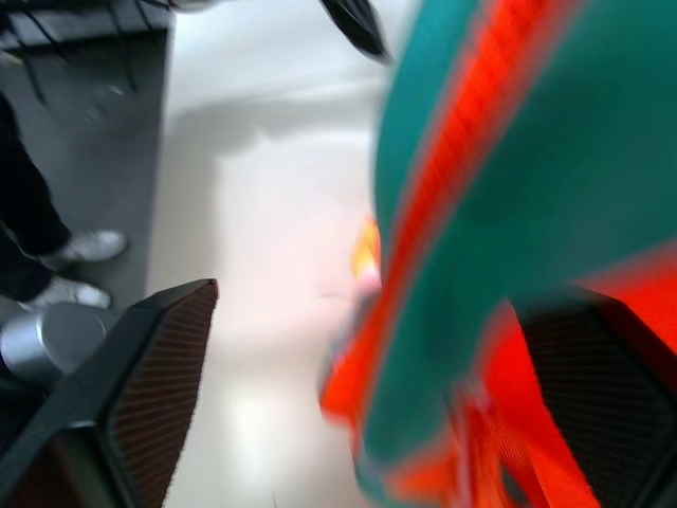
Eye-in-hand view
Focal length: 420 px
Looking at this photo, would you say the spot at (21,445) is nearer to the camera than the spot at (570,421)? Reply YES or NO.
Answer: YES
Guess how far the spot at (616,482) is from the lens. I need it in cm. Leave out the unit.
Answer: 6.7
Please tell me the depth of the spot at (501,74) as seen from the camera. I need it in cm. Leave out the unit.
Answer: 5.7
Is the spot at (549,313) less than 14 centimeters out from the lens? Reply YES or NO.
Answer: YES
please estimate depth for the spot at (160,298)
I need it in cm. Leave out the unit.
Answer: 8.0
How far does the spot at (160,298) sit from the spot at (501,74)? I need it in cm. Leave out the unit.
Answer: 6.9
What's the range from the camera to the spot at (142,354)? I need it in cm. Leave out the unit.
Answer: 6.4
